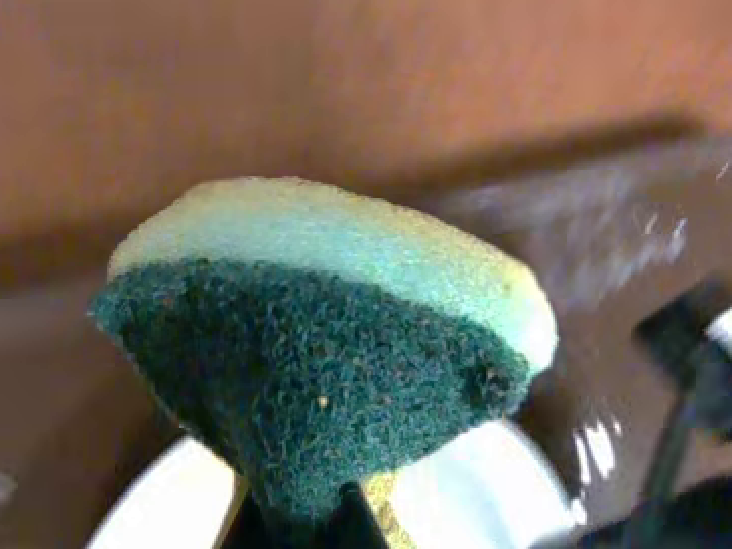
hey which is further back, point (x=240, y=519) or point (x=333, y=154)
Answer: point (x=333, y=154)
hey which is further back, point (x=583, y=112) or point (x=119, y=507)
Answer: point (x=583, y=112)
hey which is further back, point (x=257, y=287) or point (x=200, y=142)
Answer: point (x=200, y=142)
